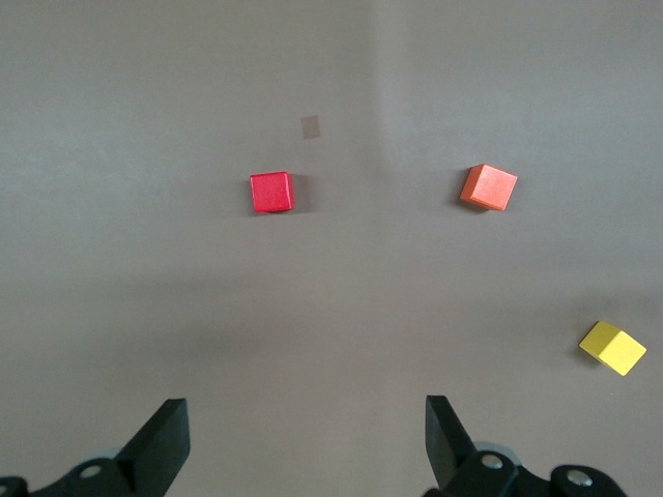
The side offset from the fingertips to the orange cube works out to 8.3 inches to the right.
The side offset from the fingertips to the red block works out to 2.9 inches to the left.
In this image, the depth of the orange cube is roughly 20.7 inches.
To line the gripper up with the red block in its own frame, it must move 4.3 inches up.
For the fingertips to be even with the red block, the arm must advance 14.7 inches.
